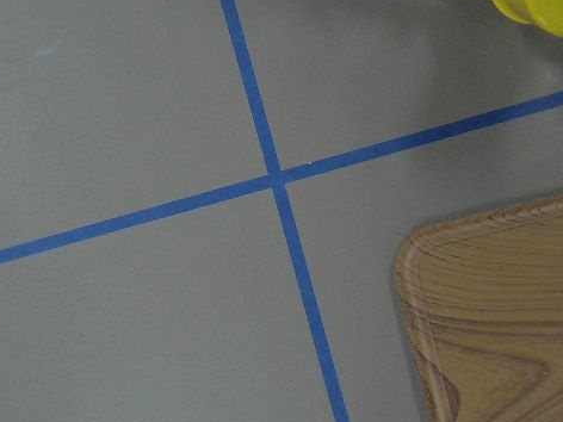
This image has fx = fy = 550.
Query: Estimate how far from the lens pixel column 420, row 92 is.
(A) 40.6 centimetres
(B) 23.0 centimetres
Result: A
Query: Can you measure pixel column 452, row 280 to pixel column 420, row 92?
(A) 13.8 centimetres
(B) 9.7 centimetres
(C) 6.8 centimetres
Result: A
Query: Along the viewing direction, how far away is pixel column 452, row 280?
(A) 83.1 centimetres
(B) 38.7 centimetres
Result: B
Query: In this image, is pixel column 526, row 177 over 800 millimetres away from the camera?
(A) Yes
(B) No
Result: B
